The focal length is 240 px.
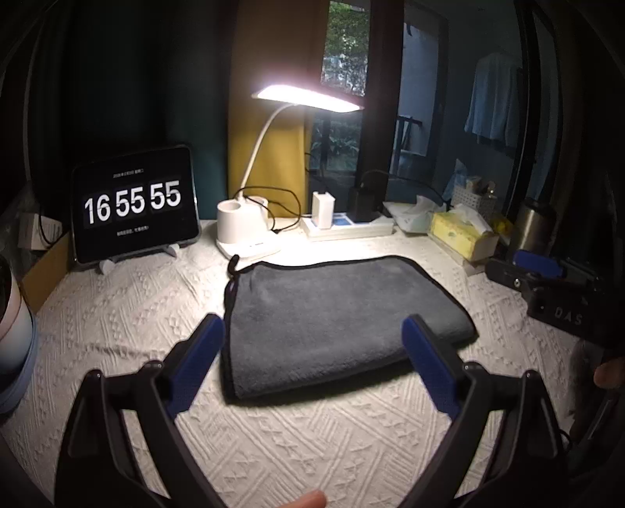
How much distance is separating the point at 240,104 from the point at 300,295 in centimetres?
32.2

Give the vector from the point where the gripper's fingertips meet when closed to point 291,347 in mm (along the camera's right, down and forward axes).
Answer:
(-18, 58, 88)

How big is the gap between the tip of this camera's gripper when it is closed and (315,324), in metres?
0.13

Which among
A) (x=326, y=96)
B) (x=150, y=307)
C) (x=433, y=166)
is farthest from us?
(x=433, y=166)

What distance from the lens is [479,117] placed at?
1290mm

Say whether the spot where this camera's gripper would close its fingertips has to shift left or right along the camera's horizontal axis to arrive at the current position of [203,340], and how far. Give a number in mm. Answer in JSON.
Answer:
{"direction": "left", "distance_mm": 45}

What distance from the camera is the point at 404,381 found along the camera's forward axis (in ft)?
0.66

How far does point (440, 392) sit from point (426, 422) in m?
0.15

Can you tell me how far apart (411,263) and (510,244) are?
9.56 inches

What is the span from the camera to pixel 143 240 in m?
0.33

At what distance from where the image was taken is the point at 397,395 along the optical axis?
0.19 metres

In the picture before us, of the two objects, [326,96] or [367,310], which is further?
[367,310]

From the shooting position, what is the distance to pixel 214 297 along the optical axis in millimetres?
285

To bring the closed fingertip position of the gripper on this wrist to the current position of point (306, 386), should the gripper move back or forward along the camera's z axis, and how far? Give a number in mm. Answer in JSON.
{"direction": "forward", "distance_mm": 66}

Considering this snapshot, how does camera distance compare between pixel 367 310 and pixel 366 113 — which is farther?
pixel 366 113

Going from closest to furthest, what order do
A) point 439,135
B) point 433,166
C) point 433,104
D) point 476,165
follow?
1. point 476,165
2. point 433,104
3. point 439,135
4. point 433,166

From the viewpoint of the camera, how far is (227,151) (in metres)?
0.39

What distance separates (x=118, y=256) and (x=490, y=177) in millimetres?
2233

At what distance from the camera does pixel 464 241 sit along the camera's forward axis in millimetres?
371

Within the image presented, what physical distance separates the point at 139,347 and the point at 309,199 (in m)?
0.40

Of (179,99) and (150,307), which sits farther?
(179,99)

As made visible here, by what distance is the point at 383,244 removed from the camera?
45.1 cm

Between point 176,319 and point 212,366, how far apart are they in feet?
0.27

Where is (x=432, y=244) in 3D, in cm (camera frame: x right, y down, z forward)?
(26.1, -1.8, 46.8)

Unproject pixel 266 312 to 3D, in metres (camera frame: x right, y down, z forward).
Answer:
(-0.050, 0.067, 0.260)

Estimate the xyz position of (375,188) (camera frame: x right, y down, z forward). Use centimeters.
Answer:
(17.3, -16.9, 60.6)

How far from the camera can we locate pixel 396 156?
2.11m
